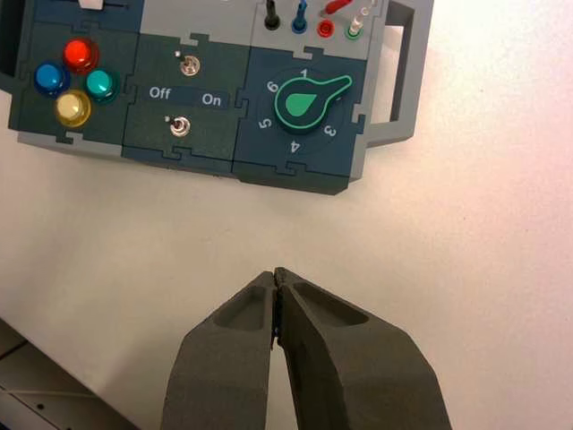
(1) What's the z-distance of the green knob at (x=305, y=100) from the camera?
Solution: It's about 298 mm away.
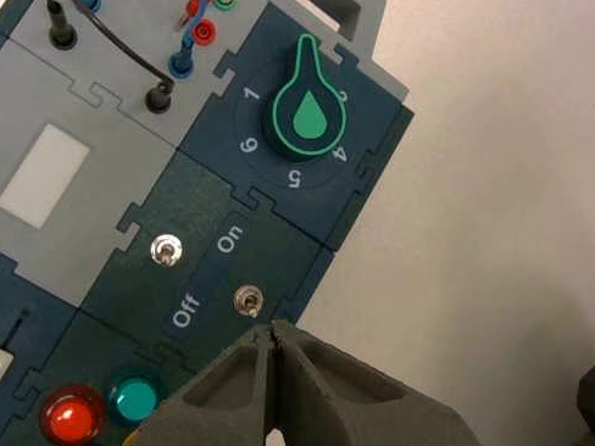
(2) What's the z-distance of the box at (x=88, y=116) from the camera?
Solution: It's about 262 mm away.
